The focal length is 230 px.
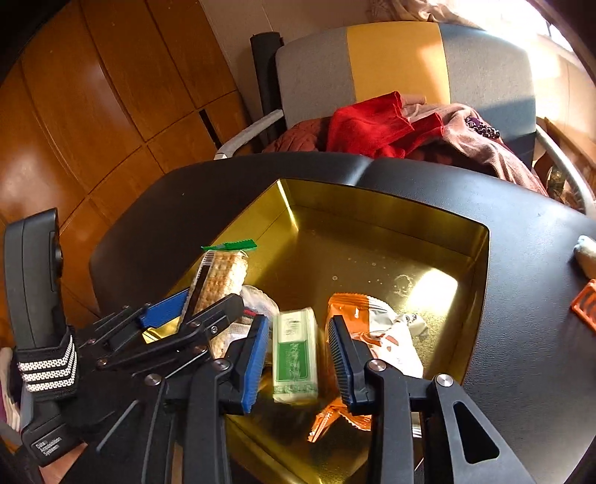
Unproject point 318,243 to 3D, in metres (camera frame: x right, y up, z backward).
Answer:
(0.026, 0.022, -0.288)

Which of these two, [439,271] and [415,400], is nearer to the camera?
[415,400]

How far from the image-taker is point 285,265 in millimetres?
282

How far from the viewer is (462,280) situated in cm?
19.6

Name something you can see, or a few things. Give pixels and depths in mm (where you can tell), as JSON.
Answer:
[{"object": "orange wrapper", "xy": [372, 335], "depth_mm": 135}, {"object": "small green packet", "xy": [295, 353]}]

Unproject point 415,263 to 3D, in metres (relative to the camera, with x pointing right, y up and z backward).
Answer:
(0.128, -0.003, -0.226)

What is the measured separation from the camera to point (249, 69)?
3.425 ft

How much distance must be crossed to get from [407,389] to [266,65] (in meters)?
1.308

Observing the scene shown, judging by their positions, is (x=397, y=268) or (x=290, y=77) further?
(x=290, y=77)

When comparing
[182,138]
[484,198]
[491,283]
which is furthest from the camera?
[182,138]

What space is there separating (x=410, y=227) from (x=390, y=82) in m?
0.759

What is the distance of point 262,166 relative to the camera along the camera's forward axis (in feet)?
1.654

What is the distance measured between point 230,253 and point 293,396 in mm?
114

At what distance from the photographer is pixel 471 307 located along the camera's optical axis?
15.8 centimetres

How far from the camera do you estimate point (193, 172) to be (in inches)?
26.16

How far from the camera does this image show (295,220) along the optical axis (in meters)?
0.327

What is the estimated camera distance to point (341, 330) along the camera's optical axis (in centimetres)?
10.1

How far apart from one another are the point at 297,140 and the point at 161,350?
743 mm
